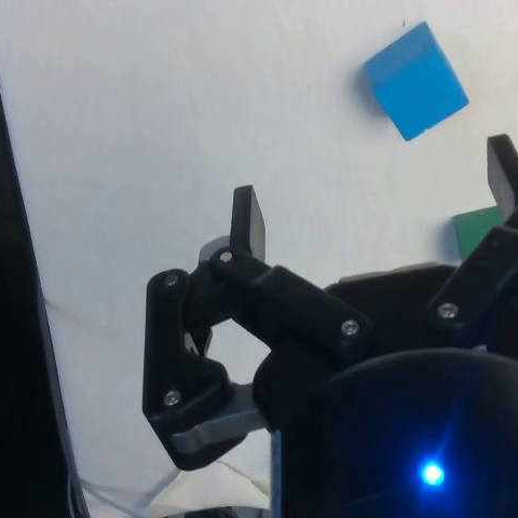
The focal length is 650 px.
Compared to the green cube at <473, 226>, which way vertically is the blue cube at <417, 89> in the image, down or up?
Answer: up
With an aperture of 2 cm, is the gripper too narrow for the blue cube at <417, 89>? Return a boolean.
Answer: true
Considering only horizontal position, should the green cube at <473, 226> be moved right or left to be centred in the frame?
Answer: left
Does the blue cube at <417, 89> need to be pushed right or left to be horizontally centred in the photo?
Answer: left
